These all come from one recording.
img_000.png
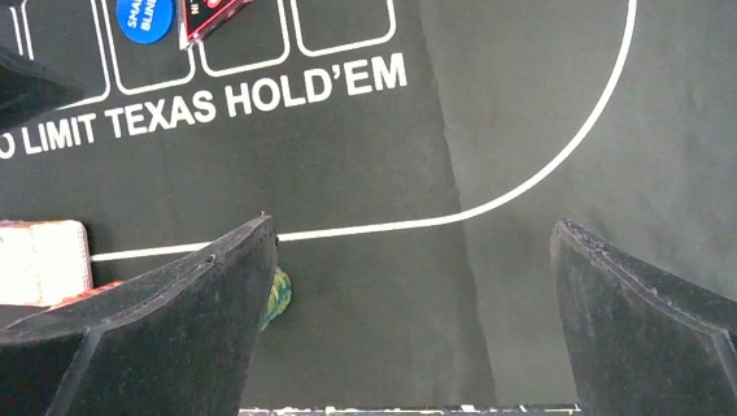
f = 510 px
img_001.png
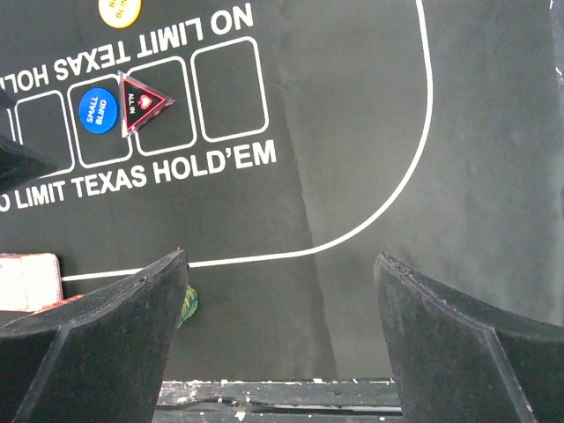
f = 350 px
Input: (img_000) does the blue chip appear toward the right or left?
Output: Left.
